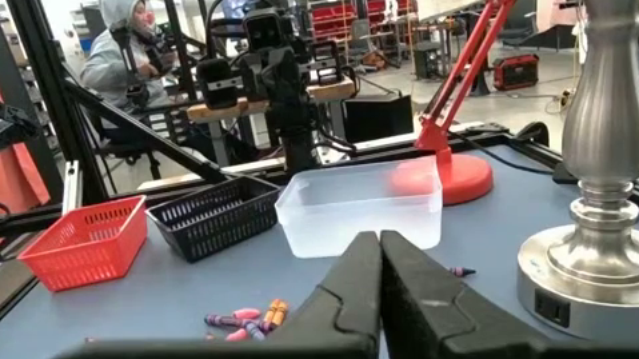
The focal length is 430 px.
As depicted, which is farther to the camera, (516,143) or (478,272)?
(516,143)

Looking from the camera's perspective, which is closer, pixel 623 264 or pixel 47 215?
pixel 623 264

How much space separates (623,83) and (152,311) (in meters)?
0.446

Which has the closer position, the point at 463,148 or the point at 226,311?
the point at 226,311

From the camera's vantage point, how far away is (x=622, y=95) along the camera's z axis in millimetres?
279

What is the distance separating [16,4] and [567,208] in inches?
32.98

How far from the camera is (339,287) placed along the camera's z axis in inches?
2.95

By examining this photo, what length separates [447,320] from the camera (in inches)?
2.45

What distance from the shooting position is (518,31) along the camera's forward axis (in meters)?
4.906

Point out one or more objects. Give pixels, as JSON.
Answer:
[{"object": "grey hood", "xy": [115, 8]}]

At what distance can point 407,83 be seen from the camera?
163.13 inches

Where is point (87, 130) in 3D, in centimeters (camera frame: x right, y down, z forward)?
(-40.6, -8.6, 77.2)

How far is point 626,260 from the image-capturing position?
312mm

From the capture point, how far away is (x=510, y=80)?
4.717m

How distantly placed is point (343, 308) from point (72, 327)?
18.13 inches

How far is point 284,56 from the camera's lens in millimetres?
550

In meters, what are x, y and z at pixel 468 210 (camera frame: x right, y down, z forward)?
(0.189, 0.039, 0.541)

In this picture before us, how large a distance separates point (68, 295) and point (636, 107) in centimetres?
57.2
